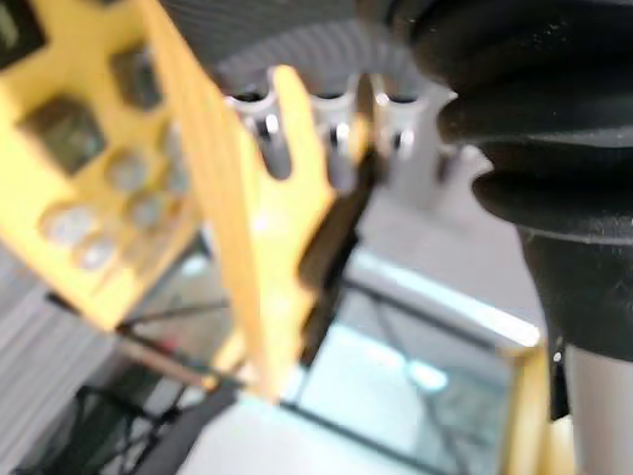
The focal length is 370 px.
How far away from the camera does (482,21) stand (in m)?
0.058

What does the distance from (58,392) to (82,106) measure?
4.066ft

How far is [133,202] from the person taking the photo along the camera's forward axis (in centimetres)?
93.5

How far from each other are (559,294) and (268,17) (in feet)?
0.285

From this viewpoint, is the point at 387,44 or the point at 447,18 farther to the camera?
the point at 387,44

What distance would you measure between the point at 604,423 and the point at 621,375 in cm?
1.3

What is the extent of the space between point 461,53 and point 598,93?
2.3 centimetres

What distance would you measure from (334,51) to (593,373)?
0.307 feet

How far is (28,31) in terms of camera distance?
55.6 centimetres

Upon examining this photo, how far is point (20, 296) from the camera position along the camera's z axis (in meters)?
1.092

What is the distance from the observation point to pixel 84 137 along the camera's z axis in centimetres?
74.8

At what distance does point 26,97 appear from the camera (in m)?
0.629

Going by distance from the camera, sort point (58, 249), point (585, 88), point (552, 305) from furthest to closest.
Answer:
point (58, 249), point (552, 305), point (585, 88)

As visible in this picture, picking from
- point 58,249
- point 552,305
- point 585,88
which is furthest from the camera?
point 58,249

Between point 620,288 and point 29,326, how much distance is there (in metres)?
1.464

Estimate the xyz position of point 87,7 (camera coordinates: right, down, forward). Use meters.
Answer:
(-0.365, -0.367, 0.651)

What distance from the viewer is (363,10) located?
0.239ft

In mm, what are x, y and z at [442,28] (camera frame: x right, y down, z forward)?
(22, -35, 63)

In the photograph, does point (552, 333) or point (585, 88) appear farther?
point (552, 333)

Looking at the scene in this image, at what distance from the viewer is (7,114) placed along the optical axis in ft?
2.013

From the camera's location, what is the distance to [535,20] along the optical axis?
0.053m

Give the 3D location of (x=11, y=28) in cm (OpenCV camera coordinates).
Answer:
(-39.6, -27.1, 53.2)
